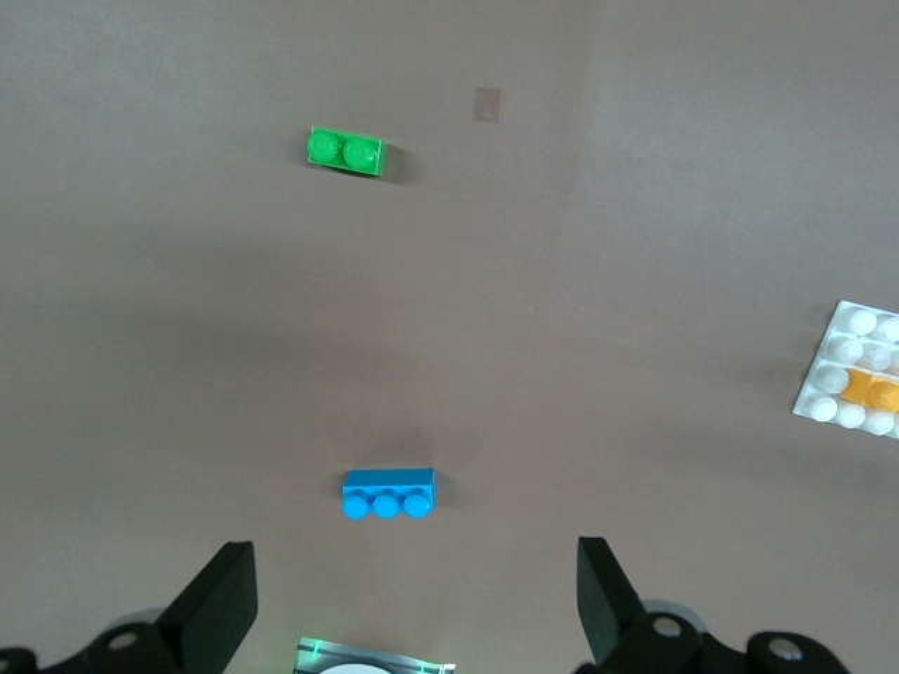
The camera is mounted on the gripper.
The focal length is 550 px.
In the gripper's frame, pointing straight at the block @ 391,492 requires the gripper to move down.
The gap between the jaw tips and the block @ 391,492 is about 0.41m.
